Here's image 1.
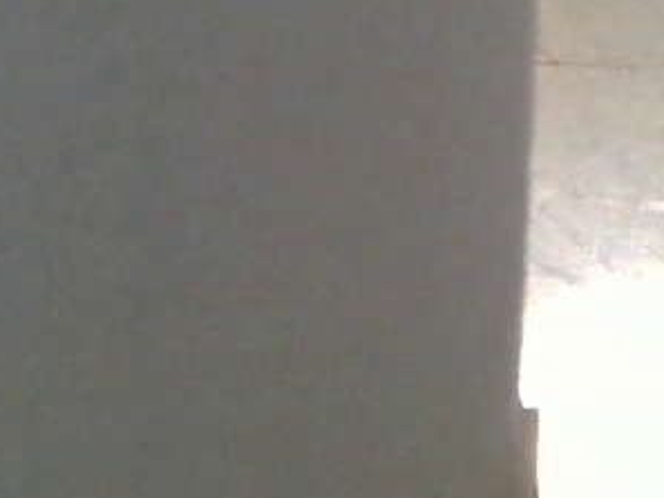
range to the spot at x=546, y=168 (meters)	0.17
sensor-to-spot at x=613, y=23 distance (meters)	0.14
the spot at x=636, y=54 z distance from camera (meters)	0.14
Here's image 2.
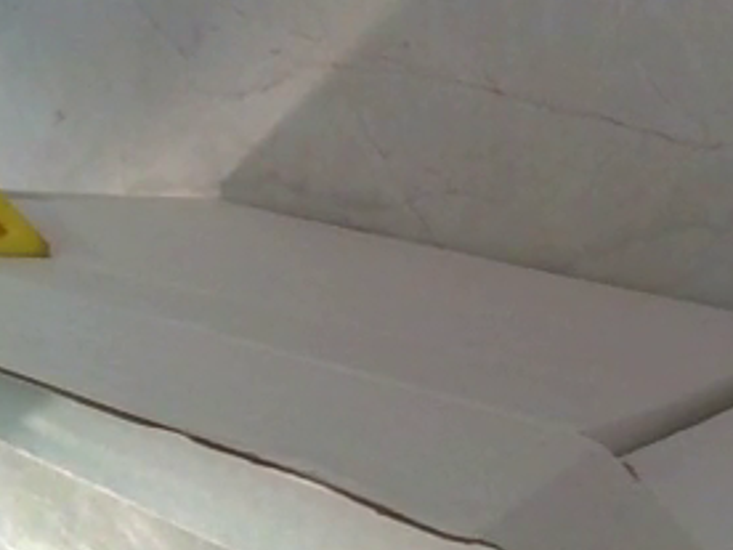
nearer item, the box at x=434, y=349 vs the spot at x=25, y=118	box at x=434, y=349
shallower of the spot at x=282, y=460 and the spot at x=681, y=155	spot at x=282, y=460
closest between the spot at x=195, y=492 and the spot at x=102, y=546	spot at x=195, y=492
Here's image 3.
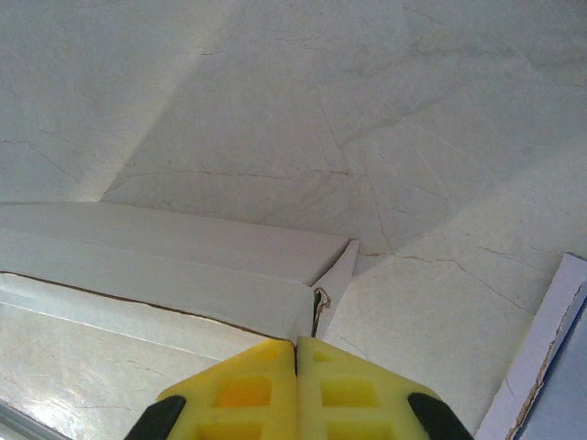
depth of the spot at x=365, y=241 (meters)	0.23
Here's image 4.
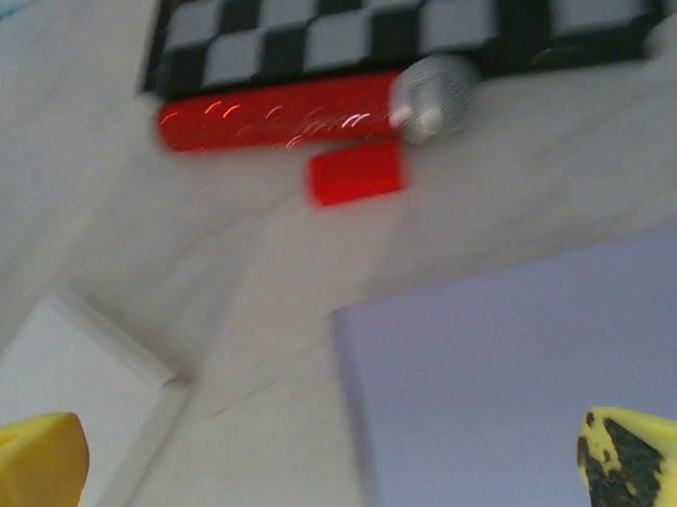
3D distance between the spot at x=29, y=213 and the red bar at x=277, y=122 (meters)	0.25
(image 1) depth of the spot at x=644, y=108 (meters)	0.14
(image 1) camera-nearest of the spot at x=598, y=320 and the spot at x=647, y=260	spot at x=647, y=260
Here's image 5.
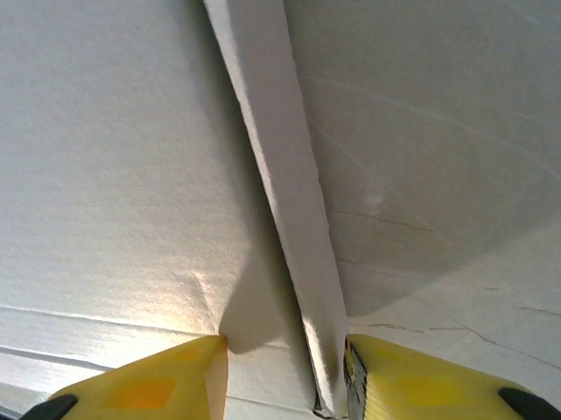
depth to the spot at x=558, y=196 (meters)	0.08
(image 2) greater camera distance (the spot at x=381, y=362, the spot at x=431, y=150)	spot at x=431, y=150
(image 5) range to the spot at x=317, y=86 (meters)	0.08
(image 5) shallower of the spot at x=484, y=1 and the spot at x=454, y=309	spot at x=484, y=1
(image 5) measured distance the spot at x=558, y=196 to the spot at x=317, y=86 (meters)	0.05
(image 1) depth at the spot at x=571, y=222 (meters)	0.18
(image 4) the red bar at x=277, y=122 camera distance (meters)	0.34
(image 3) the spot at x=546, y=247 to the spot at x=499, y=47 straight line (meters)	0.12
